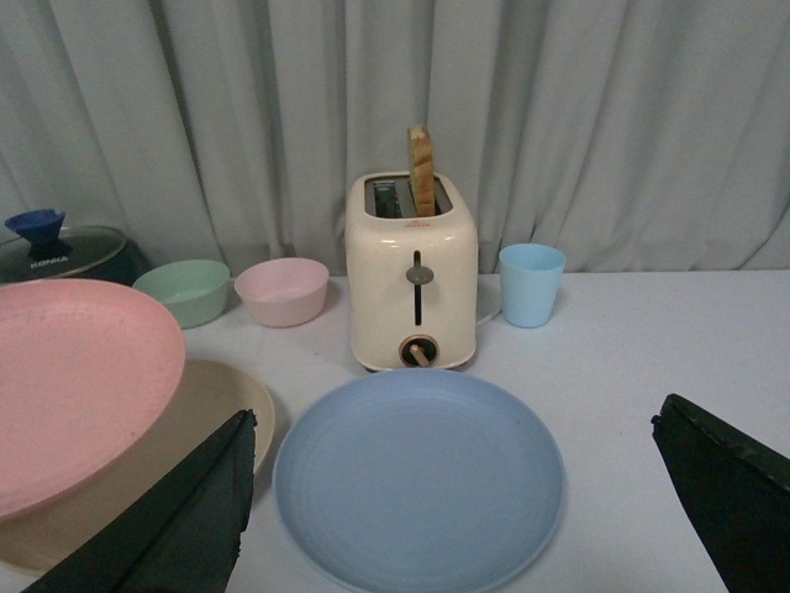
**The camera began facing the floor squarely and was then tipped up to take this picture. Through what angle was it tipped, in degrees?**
~60°

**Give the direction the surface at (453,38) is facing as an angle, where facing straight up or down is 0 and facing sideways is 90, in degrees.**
~87°

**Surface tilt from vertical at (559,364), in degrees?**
~90°

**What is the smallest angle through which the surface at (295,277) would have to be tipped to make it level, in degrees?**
~66°

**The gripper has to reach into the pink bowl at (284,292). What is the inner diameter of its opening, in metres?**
~0.108 meters

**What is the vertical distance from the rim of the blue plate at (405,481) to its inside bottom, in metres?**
~0.021 meters

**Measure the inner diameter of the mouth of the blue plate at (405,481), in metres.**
~0.206 meters

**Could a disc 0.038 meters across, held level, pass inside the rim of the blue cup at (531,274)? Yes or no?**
Yes

